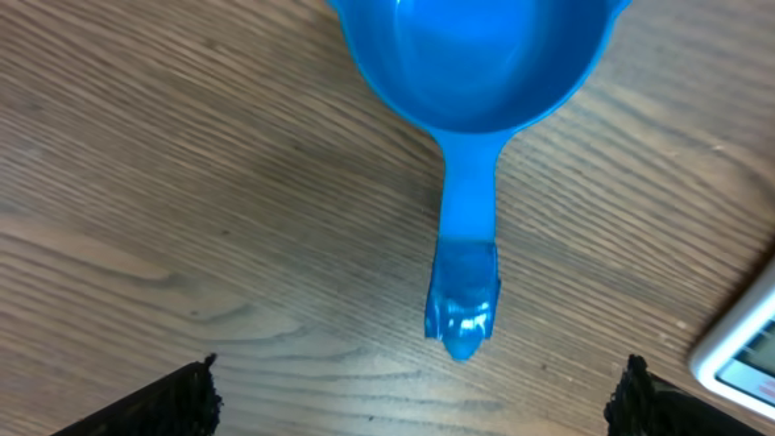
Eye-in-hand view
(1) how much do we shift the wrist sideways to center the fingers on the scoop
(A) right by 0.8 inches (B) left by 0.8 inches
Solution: A
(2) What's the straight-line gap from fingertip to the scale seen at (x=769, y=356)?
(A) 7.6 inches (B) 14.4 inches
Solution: A
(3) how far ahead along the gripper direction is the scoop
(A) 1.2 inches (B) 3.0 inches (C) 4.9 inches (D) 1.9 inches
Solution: C
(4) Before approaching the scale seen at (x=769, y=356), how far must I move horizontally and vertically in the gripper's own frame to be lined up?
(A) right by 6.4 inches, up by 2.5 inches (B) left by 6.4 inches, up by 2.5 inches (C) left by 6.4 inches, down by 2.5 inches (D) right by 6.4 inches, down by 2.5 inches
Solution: D
